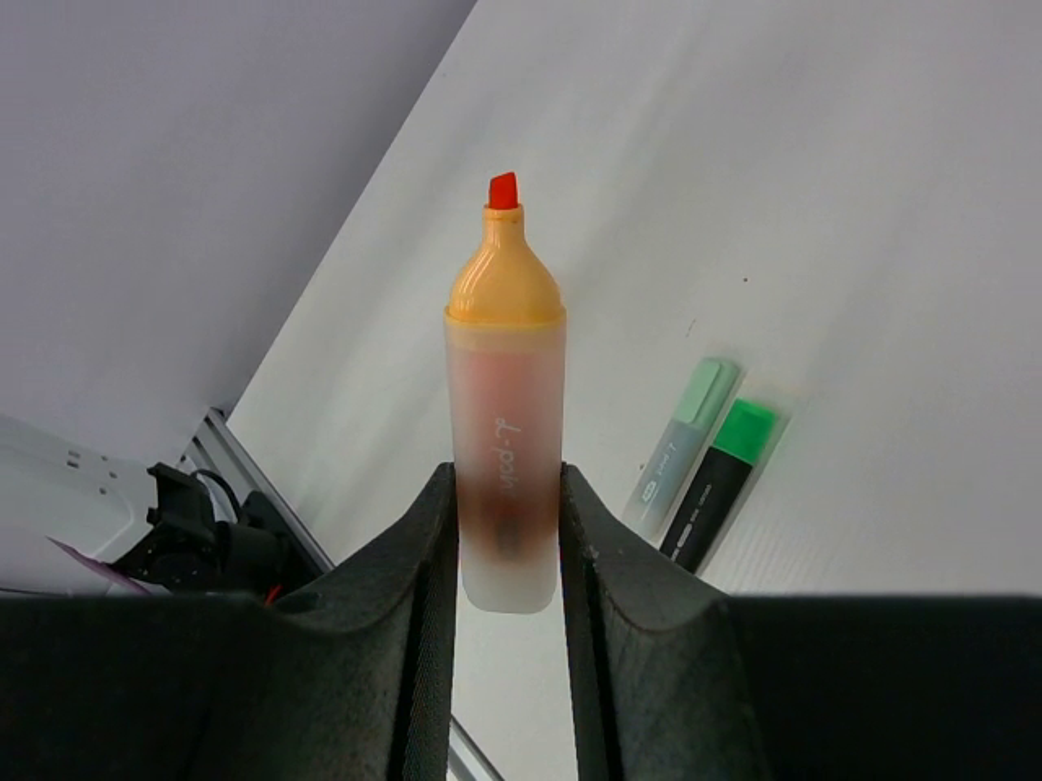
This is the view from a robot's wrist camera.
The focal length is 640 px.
**is the salmon orange plastic marker over 1.5 in wide
Write 1 for yes and 0 for no.**
0

